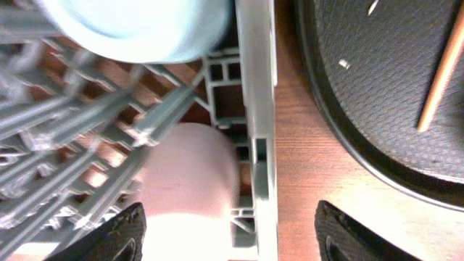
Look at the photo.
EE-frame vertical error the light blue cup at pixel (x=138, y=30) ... 68mm up
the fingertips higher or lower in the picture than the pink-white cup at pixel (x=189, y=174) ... lower
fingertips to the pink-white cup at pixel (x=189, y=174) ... 47mm
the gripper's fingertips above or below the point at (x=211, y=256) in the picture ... above
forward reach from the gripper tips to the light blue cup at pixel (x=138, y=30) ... 15mm
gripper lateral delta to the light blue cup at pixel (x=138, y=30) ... 31mm to the left
